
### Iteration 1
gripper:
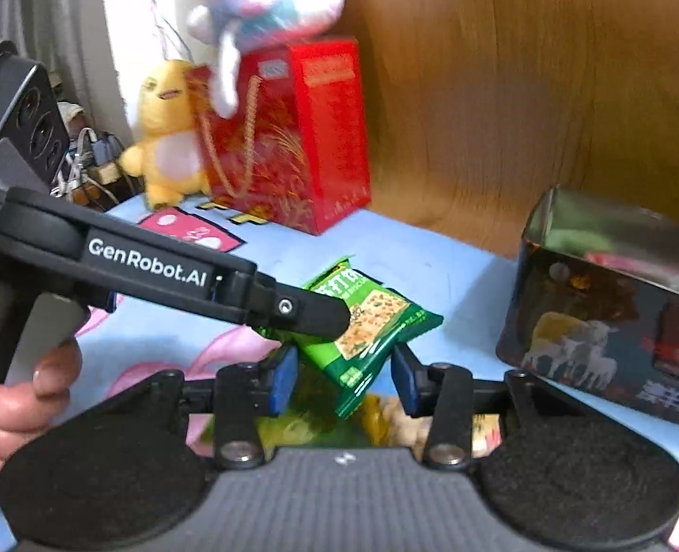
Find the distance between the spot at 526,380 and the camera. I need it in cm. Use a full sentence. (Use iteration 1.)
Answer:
The estimated depth of the spot at 526,380 from the camera is 8.3 cm.

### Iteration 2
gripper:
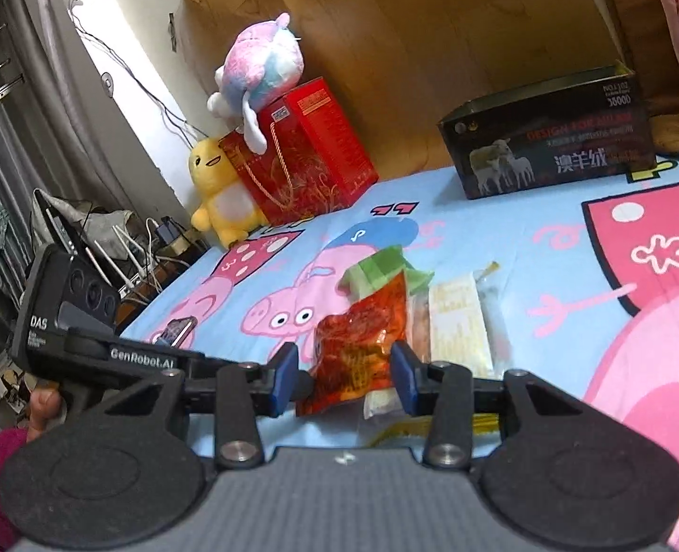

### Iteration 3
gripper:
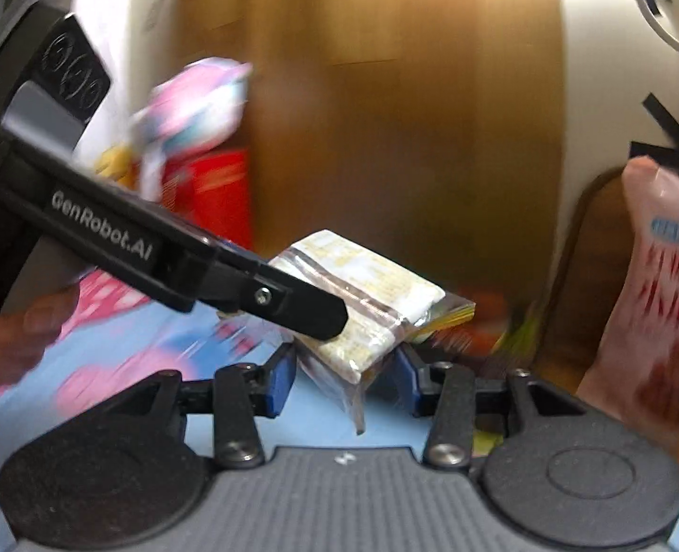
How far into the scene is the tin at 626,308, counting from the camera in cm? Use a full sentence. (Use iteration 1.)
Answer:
The estimated depth of the tin at 626,308 from the camera is 13.4 cm.
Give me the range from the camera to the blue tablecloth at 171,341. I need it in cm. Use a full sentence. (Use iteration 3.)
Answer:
The distance between the lens and the blue tablecloth at 171,341 is 37.6 cm.
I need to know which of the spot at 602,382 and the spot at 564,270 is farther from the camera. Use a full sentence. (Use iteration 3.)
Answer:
Of the spot at 602,382 and the spot at 564,270, the more distant from the viewpoint is the spot at 564,270.
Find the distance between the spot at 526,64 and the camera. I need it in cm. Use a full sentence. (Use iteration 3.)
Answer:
Seen from the camera, the spot at 526,64 lies at a depth of 25.1 cm.
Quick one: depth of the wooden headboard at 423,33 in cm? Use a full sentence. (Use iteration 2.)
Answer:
Along the camera's viewing axis, the wooden headboard at 423,33 is 37.6 cm out.
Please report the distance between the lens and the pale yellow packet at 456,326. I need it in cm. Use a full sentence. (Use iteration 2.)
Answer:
The camera depth at the pale yellow packet at 456,326 is 16.4 cm.
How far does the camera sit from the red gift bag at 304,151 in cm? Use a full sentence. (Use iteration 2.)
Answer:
The camera sees the red gift bag at 304,151 at a depth of 50.0 cm.
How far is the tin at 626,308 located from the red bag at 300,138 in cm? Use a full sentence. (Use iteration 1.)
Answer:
The red bag at 300,138 lies at a distance from the tin at 626,308 of about 29.1 cm.
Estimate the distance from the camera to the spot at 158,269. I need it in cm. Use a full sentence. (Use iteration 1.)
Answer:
Seen from the camera, the spot at 158,269 lies at a depth of 9.0 cm.
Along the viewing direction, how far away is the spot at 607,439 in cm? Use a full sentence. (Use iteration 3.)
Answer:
The range from the camera to the spot at 607,439 is 4.8 cm.
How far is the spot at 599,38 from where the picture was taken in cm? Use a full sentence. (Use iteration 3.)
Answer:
The depth of the spot at 599,38 is 20.8 cm.
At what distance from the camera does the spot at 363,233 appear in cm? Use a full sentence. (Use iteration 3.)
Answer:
The spot at 363,233 sits 44.1 cm from the camera.
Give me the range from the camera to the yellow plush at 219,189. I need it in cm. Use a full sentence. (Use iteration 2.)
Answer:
The z-distance from the camera to the yellow plush at 219,189 is 62.8 cm.
